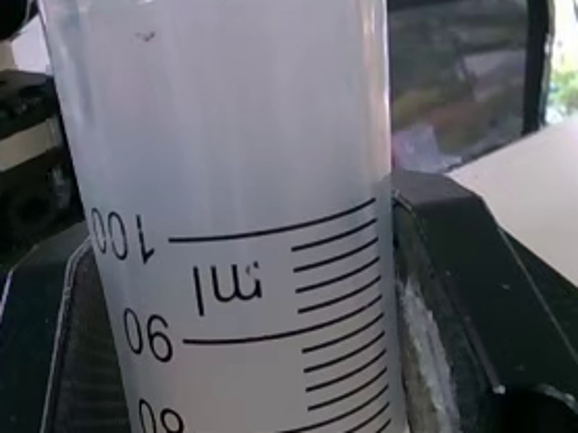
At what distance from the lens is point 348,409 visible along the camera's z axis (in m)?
0.081

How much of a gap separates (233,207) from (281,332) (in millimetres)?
13

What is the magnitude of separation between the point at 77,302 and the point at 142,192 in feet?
0.040

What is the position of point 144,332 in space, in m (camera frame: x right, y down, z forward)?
(-0.014, 0.011, 0.078)

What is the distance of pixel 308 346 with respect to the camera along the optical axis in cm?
7.8

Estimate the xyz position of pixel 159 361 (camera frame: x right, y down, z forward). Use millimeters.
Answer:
(-12, 14, 78)

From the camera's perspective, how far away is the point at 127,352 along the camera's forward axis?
0.261 feet

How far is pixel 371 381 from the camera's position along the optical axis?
8.2 centimetres

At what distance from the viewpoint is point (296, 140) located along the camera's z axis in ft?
0.242

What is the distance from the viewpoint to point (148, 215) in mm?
74

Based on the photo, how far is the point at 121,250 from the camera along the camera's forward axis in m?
0.077

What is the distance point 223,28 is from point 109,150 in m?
0.016

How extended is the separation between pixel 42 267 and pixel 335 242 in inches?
1.15

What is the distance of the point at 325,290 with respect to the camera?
0.077 metres

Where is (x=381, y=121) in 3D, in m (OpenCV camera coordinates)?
(0.009, -0.009, 0.081)

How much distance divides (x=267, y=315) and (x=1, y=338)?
2.4cm

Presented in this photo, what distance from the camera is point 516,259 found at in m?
0.073
